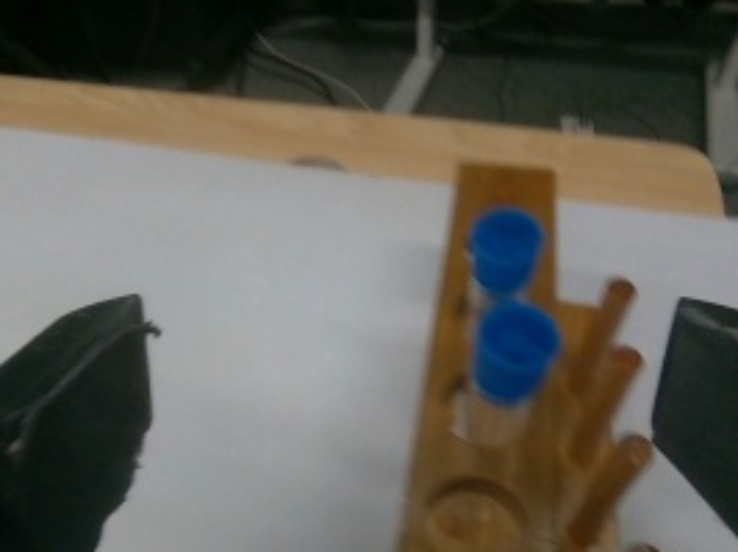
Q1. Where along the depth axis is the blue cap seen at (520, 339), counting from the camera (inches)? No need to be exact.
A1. 5 in

